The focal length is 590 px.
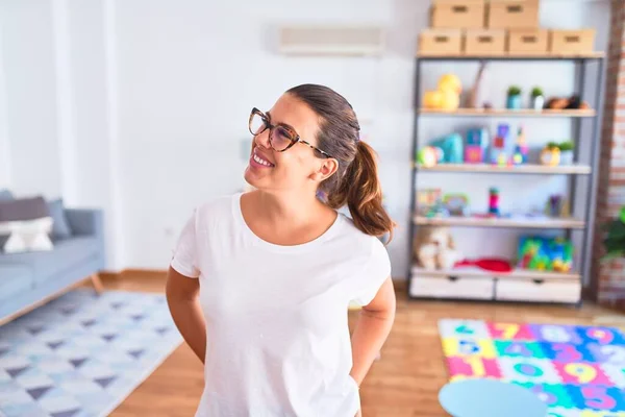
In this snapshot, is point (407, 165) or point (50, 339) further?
point (407, 165)

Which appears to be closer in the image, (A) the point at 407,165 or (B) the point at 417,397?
(B) the point at 417,397

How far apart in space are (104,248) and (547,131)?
11.9ft

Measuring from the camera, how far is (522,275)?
438cm

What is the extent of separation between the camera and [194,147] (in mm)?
4859

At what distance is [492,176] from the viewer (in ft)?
15.3

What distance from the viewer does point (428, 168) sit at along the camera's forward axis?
14.3 feet

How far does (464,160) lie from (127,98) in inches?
109

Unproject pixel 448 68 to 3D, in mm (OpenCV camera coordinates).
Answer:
(1053, -1085, 4570)

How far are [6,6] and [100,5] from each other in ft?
2.41

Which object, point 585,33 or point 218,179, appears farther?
point 218,179

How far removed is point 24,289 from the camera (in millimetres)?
3633

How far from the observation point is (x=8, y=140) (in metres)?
4.82

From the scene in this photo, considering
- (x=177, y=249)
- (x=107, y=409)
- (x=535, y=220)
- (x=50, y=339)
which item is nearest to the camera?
(x=177, y=249)

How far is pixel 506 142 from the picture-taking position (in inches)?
176

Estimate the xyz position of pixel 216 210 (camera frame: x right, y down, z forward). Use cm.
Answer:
(-19, 0, 114)

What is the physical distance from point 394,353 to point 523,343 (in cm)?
85

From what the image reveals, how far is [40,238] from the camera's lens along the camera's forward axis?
13.4ft

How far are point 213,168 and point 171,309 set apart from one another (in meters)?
3.63

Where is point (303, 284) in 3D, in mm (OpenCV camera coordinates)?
(-16, 136, 1060)

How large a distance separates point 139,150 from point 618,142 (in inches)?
147

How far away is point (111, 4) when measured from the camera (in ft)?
15.6

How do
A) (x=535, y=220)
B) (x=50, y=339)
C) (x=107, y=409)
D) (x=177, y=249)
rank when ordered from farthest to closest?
(x=535, y=220)
(x=50, y=339)
(x=107, y=409)
(x=177, y=249)
